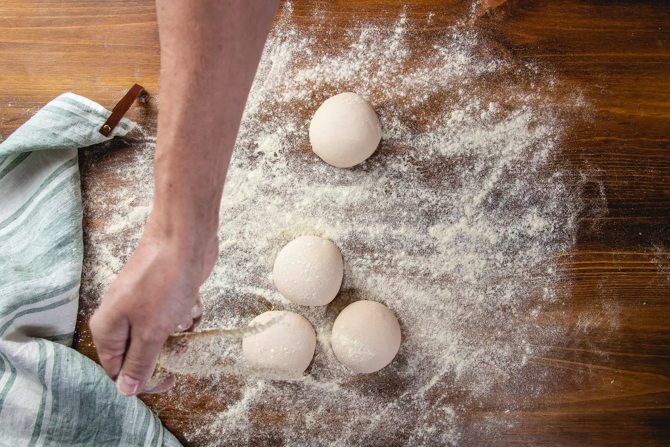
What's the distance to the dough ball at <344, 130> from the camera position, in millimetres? Estimated at 648 mm.
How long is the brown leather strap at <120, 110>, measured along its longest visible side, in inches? Roughly 3.0 in.
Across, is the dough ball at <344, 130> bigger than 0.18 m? no
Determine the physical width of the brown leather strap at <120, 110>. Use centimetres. Probably around 1.5 cm.
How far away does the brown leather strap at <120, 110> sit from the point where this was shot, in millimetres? The brown leather strap at <120, 110> sits about 685 mm away.
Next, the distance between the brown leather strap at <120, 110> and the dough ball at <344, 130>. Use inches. Roughly 11.2 in in a straight line.
